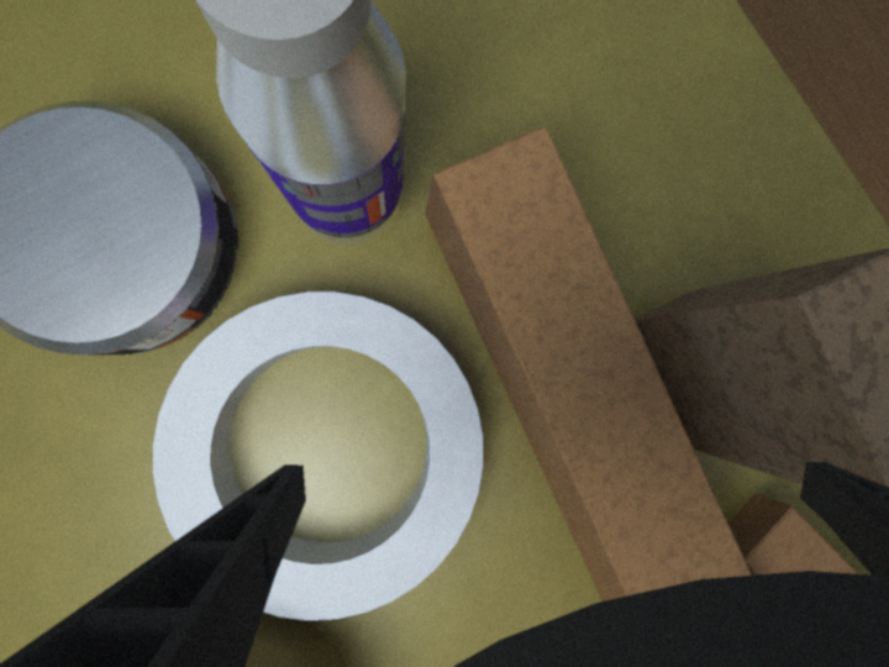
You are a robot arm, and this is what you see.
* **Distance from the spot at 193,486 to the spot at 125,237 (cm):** 8.6
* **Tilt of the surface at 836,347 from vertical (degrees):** 89
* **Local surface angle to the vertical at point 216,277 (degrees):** 0
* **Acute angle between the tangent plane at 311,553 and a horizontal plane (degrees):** 90
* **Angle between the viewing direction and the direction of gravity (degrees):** 5
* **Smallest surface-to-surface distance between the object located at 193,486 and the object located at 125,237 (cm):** 1.0
